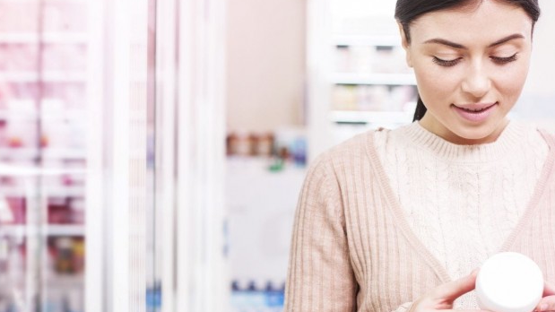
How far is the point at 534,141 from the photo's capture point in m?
1.20

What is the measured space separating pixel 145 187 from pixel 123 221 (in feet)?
0.92

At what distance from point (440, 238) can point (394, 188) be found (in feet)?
0.33

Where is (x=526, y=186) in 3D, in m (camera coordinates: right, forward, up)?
(0.36, 1.15, -0.04)

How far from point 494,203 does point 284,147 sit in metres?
3.83

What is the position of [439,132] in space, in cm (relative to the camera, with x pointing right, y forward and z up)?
(24, 120, 4)

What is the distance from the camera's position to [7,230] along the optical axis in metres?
1.61

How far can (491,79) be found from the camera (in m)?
1.07

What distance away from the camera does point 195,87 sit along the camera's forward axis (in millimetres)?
3003

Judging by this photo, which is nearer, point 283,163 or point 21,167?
point 21,167

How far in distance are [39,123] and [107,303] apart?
0.82m

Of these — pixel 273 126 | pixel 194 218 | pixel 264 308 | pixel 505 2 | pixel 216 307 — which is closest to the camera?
pixel 505 2

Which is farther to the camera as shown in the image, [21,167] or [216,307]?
[216,307]

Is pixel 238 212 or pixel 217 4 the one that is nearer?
pixel 217 4

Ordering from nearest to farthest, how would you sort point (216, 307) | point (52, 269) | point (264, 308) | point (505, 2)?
1. point (505, 2)
2. point (52, 269)
3. point (216, 307)
4. point (264, 308)

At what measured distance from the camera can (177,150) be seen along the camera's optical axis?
2.51 metres

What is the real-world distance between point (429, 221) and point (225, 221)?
339 centimetres

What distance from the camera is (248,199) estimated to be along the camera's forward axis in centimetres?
464

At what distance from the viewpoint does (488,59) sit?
1.07 metres

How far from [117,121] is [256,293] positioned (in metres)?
3.36

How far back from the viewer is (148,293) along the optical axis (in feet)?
5.81

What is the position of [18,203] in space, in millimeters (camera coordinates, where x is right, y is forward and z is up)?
(-537, 1681, -98)

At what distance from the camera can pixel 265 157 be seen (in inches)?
195
